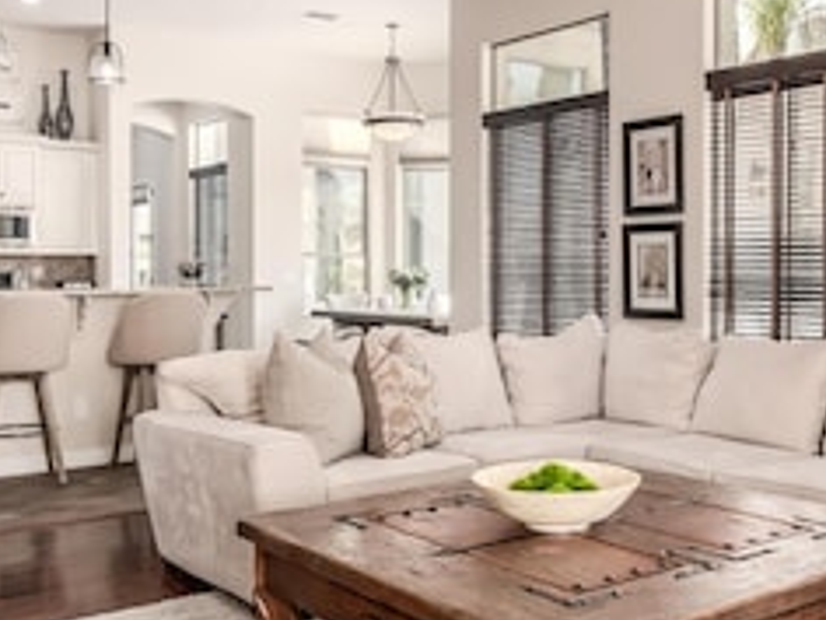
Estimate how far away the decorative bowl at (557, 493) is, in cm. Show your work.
Edges: (471, 480), (641, 480)
Real span ≈ 41.0 cm
Span in pixels = 641 − 471 = 170 px
Focal length ≈ 1130 px
Depth = focal length × real span / span in pixels = 1130 × 41.0 / 170 = 272.5 cm
